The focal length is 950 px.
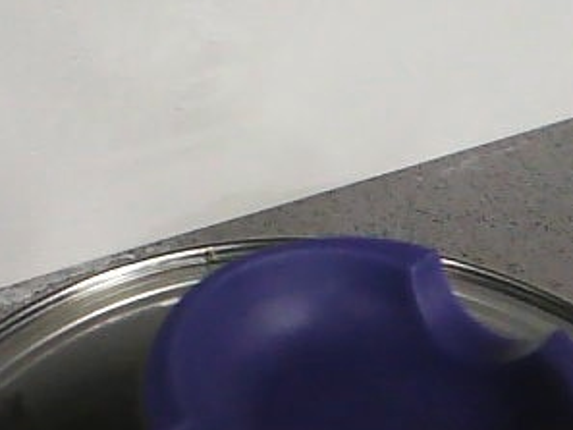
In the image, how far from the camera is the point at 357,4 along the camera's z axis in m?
0.439

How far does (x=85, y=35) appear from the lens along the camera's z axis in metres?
0.374

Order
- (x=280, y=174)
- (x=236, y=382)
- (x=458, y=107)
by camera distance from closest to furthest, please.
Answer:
(x=236, y=382), (x=280, y=174), (x=458, y=107)

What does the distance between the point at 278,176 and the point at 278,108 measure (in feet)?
0.130

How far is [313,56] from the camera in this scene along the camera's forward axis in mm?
442

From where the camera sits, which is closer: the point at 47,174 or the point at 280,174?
the point at 47,174

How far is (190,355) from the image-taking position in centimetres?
13.0

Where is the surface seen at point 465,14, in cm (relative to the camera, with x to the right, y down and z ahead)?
(9.2, -10.3, 48.2)

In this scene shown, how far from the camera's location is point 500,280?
0.216 meters

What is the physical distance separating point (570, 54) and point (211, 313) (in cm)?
46.1

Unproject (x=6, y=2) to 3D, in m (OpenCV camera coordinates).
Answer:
(-0.101, -0.077, 0.349)

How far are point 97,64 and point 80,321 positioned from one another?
0.205 metres

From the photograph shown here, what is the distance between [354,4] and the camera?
1.437 ft

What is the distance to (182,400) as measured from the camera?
0.403ft

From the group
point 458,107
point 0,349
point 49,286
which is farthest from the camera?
point 458,107

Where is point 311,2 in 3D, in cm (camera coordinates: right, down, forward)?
(1.1, -9.5, 42.4)

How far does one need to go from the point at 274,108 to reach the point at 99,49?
0.097 metres

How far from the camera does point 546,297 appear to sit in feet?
0.696

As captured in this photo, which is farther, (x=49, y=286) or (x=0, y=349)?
(x=49, y=286)

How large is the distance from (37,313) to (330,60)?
27.8 centimetres

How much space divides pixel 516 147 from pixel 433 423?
1.413 ft

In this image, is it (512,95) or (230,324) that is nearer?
(230,324)

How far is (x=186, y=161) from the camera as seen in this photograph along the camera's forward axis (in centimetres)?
43.6
